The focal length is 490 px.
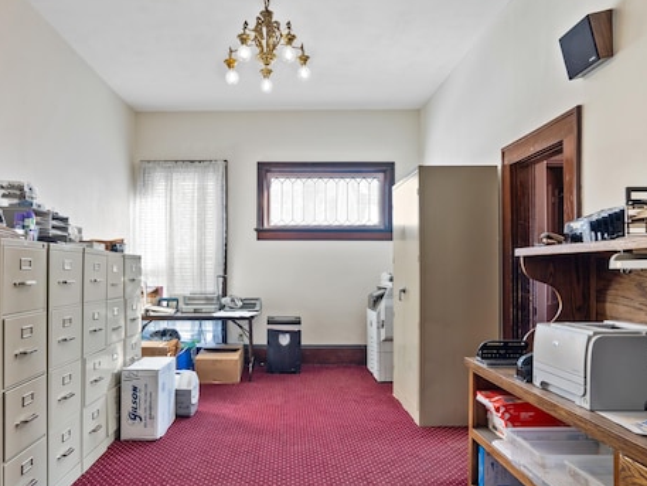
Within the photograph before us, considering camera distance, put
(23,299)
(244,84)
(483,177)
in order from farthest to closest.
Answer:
(244,84)
(483,177)
(23,299)

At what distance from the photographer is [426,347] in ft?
11.4

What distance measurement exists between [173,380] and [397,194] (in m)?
2.32

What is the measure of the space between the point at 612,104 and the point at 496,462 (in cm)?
171

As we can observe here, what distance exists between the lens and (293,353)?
5047 millimetres

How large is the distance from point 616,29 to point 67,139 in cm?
366

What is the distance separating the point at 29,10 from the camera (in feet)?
10.4

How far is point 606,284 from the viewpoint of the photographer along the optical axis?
222 cm

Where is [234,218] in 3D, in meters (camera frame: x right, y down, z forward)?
(-1.03, -0.27, 5.51)

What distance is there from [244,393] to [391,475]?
194cm

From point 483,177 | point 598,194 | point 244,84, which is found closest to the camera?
point 598,194

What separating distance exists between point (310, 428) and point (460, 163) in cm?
257

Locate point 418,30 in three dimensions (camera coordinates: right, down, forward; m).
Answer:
(0.70, -1.59, 3.80)

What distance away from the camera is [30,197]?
2.75m

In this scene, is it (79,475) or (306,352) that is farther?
(306,352)

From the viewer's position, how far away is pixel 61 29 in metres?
3.52

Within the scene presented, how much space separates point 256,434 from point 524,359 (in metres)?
1.94

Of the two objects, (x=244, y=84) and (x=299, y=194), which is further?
(x=299, y=194)

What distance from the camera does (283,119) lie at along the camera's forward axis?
5597 millimetres

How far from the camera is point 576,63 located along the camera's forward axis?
8.33ft

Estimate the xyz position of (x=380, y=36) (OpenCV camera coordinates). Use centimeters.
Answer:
(42, -159, 386)

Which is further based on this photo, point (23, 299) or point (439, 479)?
point (439, 479)

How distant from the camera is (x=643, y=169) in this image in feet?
7.00
